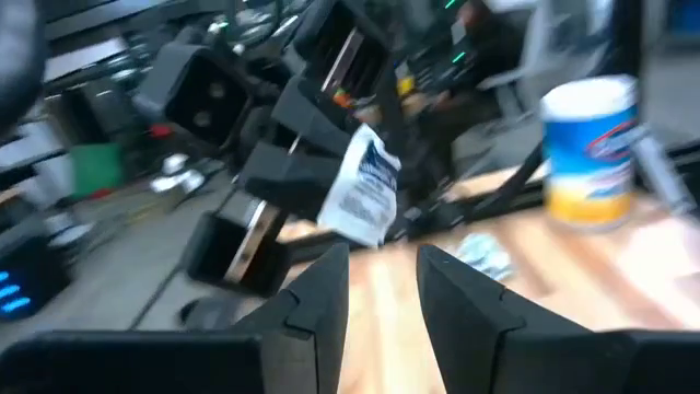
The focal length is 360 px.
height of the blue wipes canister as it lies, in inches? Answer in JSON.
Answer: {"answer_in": 8.1}
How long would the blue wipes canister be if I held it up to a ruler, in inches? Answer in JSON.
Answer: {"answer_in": 9.0}
